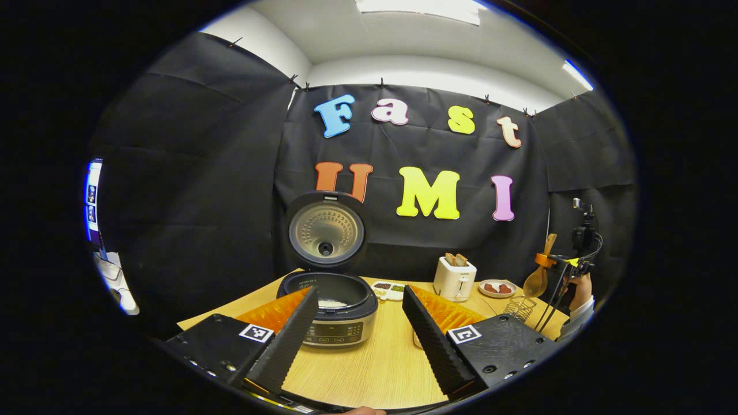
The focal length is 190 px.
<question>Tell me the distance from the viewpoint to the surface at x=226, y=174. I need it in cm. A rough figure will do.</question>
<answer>Around 68 centimetres.</answer>
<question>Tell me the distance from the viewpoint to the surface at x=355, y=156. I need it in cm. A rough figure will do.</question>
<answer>Around 97 centimetres.</answer>
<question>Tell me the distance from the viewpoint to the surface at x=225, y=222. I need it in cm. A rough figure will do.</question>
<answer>Around 70 centimetres.</answer>
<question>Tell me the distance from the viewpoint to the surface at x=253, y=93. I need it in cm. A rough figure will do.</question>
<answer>Around 68 centimetres.</answer>
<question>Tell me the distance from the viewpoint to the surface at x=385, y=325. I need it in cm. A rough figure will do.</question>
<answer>Around 43 centimetres.</answer>
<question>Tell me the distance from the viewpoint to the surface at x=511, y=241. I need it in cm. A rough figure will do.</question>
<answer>Around 78 centimetres.</answer>
